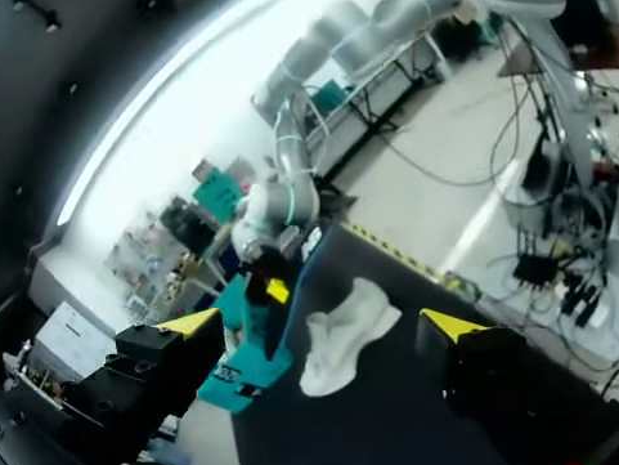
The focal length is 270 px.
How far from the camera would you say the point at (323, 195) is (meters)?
Roughly 3.47 meters.
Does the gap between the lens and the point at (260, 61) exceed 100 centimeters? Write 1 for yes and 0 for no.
1
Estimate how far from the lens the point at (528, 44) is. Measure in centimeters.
Roughly 41 centimeters.
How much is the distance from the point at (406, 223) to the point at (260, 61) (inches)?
Roughly 105 inches.
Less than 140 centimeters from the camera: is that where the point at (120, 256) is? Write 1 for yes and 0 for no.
0
